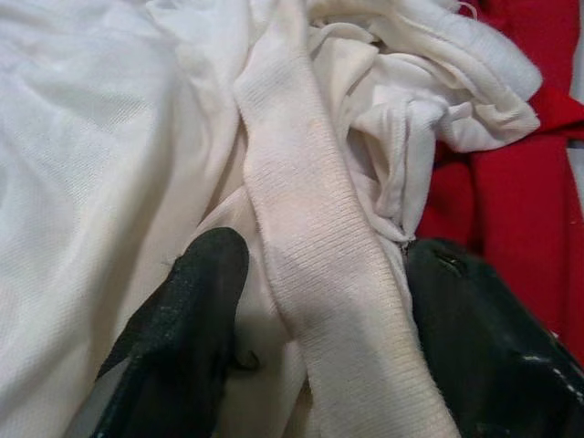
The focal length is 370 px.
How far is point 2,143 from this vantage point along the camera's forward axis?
0.103m

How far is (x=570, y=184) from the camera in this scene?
0.358 feet

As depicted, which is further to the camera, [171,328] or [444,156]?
[444,156]

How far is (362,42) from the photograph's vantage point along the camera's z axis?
0.431ft

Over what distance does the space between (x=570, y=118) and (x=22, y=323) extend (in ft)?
0.521

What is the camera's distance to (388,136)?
0.324 feet

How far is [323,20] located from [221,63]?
0.044 metres

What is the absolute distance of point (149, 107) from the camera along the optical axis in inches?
4.18

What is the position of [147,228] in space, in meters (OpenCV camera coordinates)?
(-0.039, 0.002, 0.097)

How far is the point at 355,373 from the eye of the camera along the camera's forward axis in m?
0.082

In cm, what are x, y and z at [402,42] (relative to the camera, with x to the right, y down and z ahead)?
(3.7, -6.1, 12.7)

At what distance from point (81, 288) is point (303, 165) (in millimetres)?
60

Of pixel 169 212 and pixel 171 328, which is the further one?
pixel 169 212

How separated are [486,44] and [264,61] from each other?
69mm

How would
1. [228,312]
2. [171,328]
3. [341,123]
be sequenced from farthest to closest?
[341,123]
[228,312]
[171,328]

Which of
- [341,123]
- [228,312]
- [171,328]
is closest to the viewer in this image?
[171,328]

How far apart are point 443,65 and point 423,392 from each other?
0.316 ft

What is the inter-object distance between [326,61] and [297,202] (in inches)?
2.25

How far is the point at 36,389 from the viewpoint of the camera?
0.072 m

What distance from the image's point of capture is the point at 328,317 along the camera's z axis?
86 mm

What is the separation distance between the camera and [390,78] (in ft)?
0.407

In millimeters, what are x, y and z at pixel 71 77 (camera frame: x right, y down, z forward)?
(-66, -42, 109)
